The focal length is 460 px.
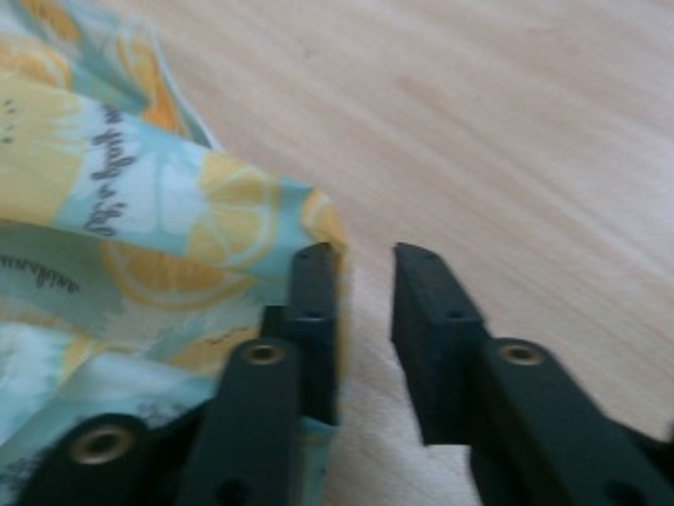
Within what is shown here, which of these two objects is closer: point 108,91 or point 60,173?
point 60,173

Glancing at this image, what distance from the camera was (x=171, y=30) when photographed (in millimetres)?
169

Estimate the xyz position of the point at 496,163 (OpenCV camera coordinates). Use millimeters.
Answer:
(54, -31, 157)

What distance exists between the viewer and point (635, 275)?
0.14 metres

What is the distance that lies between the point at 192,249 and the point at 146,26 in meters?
0.11

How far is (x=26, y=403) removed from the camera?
3.61 inches

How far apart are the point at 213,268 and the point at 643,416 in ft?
0.41

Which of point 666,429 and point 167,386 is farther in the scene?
point 666,429

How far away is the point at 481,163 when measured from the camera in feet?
0.51

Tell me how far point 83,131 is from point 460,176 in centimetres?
11.3

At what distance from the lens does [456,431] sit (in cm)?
8.1

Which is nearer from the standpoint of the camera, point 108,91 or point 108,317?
point 108,317

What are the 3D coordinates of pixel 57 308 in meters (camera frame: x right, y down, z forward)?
(-0.070, 0.014, 0.112)

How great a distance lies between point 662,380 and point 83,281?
162 millimetres

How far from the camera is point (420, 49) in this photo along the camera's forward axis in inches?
6.89

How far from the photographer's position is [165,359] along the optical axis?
0.11 meters

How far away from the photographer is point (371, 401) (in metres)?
0.12

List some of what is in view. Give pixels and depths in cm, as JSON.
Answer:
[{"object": "cloth", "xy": [36, 211], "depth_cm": 10.6}]
